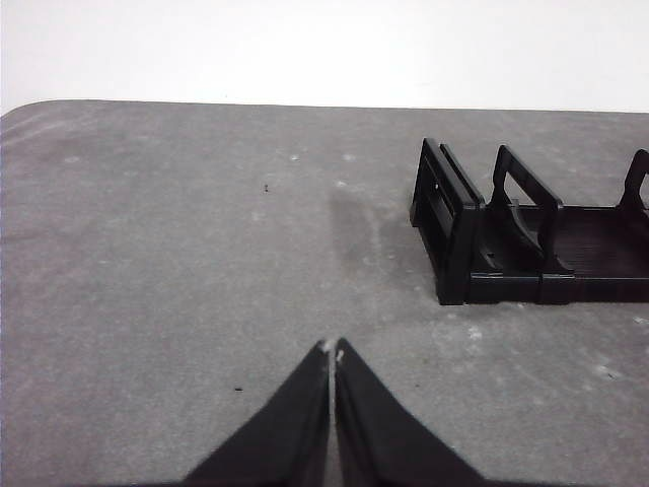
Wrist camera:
the surface at x=586, y=269 distance to camera: 36 cm
the surface at x=334, y=140 distance to camera: 58 cm
the surface at x=487, y=60 distance to camera: 69 cm
the surface at x=391, y=231 distance to camera: 40 cm
the surface at x=624, y=376 distance to camera: 27 cm
the surface at x=488, y=357 distance to camera: 28 cm
